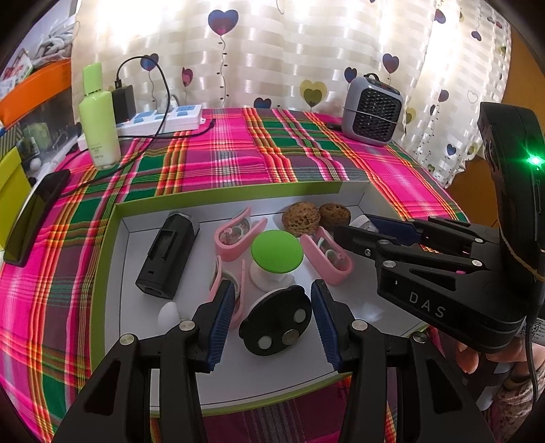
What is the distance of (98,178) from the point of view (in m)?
0.202

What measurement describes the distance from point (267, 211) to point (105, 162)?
0.777 ft

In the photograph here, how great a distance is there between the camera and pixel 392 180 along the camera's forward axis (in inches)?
11.08

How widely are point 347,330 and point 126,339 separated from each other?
89mm

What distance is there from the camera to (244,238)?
5.86 inches

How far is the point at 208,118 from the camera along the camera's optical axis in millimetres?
346

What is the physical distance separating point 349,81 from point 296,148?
325mm

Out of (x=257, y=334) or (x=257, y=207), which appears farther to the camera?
(x=257, y=207)

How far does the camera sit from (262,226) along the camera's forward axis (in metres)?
0.166

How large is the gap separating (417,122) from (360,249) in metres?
0.675

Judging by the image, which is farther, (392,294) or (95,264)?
(95,264)

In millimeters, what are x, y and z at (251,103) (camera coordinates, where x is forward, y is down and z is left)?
(412, -292, 48)

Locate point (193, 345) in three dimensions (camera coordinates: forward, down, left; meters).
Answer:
(0.069, 0.044, 0.030)

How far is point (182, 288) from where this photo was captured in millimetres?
135

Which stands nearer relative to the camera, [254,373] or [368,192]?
[254,373]

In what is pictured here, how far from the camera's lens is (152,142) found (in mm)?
265

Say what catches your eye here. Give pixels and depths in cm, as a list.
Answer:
- white box [112,273]: 11.4 cm

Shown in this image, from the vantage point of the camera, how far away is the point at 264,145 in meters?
0.287
